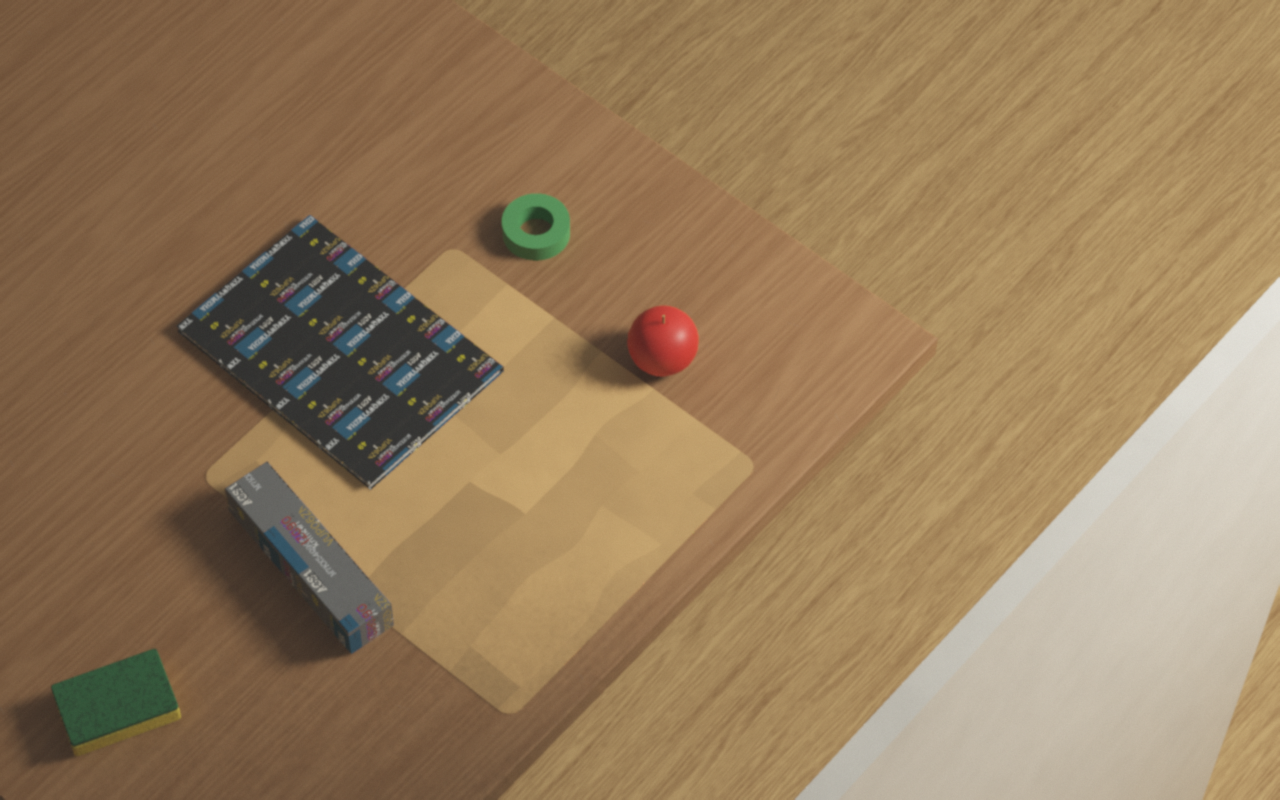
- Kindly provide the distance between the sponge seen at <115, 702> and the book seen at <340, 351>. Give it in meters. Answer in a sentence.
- Taking depth into account, the sponge seen at <115, 702> and the book seen at <340, 351> are 0.39 meters apart.
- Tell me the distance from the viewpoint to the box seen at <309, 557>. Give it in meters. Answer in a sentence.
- Seen from the camera, the box seen at <309, 557> lies at a depth of 2.65 meters.
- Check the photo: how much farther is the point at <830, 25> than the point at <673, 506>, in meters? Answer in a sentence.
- Behind the point at <673, 506>, at a greater camera distance, sits the point at <830, 25>, by 1.37 meters.
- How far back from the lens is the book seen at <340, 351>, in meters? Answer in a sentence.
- In this image, the depth of the book seen at <340, 351> is roughly 2.80 meters.
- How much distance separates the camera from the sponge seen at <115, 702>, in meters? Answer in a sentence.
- The depth of the sponge seen at <115, 702> is 2.60 meters.
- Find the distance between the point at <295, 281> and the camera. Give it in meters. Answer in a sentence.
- The point at <295, 281> lies at roughly 2.84 meters from the camera.
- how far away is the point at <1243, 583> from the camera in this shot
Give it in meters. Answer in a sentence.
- The point at <1243, 583> appears at a camera distance of 2.59 meters.
